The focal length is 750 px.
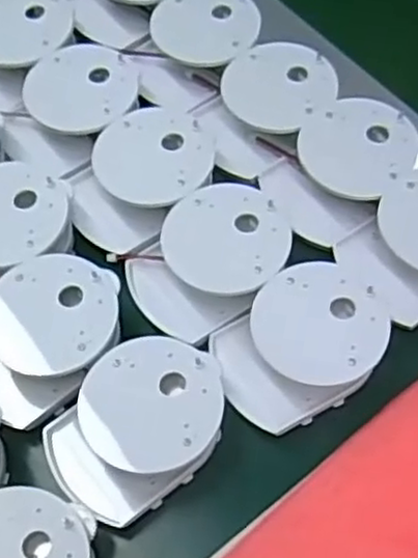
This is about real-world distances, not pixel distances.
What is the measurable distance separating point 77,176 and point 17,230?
53 millimetres

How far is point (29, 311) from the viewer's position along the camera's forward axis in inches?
14.05

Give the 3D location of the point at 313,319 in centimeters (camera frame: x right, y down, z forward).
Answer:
(4.9, 1.9, 34.5)

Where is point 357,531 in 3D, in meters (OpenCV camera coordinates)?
(0.064, 0.110, 0.315)

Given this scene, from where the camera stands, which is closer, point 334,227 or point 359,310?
point 359,310

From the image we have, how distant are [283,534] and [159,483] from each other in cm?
6.0

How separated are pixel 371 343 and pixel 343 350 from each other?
0.043ft

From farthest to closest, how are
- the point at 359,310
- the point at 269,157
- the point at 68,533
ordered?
1. the point at 269,157
2. the point at 359,310
3. the point at 68,533

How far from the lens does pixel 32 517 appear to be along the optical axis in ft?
0.993

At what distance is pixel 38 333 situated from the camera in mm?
353

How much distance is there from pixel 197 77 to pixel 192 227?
0.123 metres

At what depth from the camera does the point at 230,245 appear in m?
0.367

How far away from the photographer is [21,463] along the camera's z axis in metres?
0.348

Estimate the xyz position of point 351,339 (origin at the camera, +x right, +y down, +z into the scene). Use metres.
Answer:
(0.065, 0.028, 0.338)

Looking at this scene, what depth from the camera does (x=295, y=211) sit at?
0.396 meters

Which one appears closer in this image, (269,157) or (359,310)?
(359,310)

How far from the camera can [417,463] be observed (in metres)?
0.329

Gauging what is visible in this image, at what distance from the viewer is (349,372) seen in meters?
0.331

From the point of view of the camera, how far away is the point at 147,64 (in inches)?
17.87

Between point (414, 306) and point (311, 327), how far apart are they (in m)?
0.061

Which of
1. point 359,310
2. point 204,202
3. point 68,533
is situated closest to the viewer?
point 68,533

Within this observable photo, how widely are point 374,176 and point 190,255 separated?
0.339 feet

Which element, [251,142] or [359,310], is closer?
[359,310]
